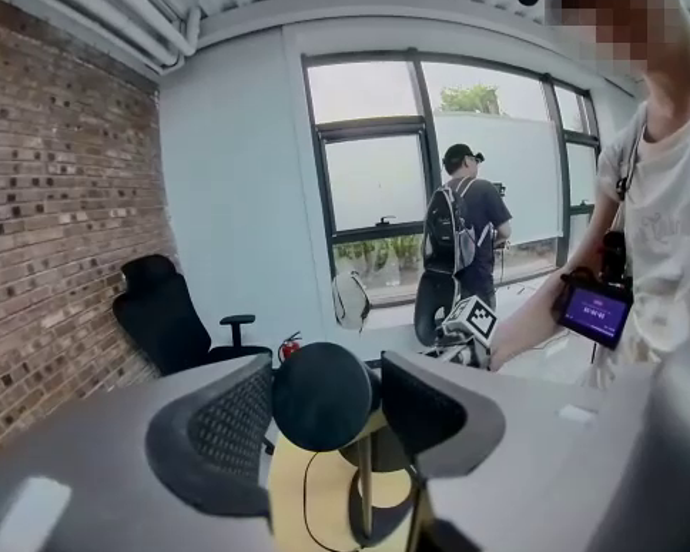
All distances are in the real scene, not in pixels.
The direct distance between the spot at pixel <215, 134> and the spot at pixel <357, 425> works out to 1.72 m.
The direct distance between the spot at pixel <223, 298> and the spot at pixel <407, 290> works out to 1.57 m.
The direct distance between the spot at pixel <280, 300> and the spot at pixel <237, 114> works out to 1.38 m.
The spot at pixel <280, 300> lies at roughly 1.55 m from the camera.
